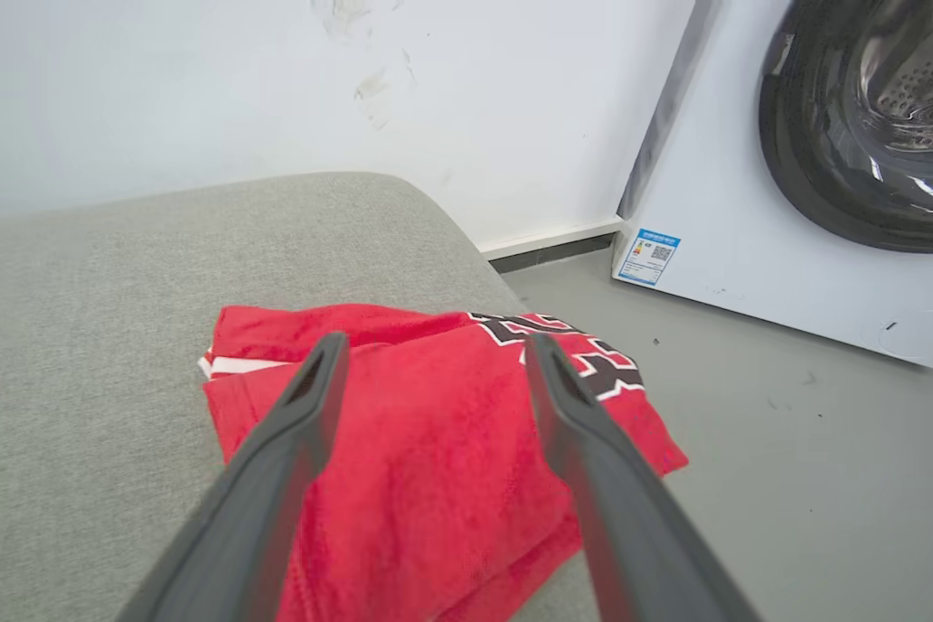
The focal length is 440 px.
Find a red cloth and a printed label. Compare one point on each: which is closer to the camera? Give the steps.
Red cloth: pixel (438, 532), depth: about 15.8 cm
Printed label: pixel (651, 251), depth: about 83.7 cm
Compare the depths: 15.8 < 83.7
Closer: red cloth
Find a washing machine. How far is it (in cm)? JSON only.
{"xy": [815, 204], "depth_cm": 66.1}
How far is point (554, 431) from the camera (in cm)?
8.3
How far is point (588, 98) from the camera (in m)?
0.707
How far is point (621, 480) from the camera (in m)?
0.067
